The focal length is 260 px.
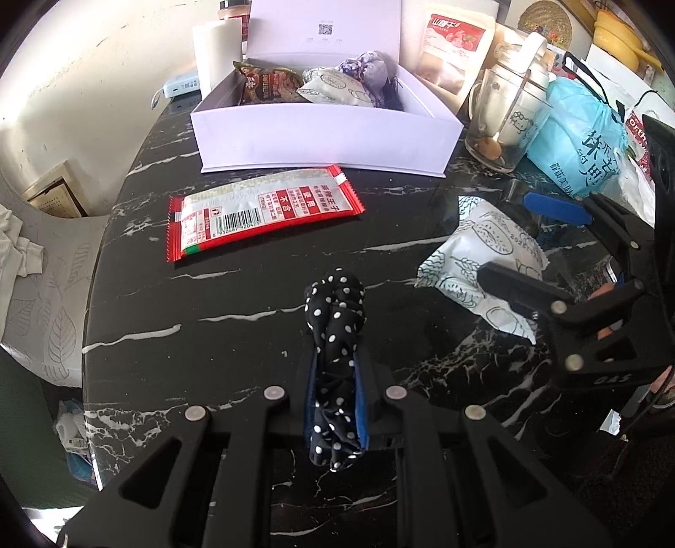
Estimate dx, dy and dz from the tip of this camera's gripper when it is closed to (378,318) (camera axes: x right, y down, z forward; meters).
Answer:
(0.025, -0.009, 0.014)

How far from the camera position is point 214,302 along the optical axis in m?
0.14

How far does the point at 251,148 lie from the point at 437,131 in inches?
6.12

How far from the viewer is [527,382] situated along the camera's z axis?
0.13 metres

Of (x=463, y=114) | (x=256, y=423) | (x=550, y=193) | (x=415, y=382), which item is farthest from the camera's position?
(x=463, y=114)

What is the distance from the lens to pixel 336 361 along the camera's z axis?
0.347 feet

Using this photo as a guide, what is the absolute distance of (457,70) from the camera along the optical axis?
227mm

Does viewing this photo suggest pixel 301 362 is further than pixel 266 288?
No

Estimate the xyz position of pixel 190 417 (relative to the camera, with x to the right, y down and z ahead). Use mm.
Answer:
(-45, 45, 62)

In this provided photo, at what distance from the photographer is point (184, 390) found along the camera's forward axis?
0.11m

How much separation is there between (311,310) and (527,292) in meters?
0.10

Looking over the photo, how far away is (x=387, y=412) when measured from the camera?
2.93 inches

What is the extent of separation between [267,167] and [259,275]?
0.346ft

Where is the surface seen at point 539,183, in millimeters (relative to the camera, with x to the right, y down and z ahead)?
(286, -125, 263)

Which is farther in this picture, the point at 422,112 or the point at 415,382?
the point at 422,112

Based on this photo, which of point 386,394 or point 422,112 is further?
point 422,112

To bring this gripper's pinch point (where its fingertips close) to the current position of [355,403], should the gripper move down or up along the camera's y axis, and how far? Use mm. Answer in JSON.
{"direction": "down", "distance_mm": 20}

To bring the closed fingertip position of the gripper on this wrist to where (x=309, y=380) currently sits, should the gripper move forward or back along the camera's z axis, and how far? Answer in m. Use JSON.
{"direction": "back", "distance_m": 0.043}

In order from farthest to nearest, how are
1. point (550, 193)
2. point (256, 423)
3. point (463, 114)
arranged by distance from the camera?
point (463, 114), point (550, 193), point (256, 423)

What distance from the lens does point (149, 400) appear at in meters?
0.10

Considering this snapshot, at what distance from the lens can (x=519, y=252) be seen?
4.80 inches

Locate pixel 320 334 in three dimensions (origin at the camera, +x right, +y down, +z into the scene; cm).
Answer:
(-0.6, 2.7, 11.2)

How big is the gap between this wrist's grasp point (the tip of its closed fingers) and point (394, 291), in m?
0.05

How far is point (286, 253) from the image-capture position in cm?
16.2

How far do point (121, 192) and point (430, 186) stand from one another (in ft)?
0.99

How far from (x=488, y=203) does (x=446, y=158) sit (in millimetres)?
89

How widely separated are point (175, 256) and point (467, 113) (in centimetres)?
38.9
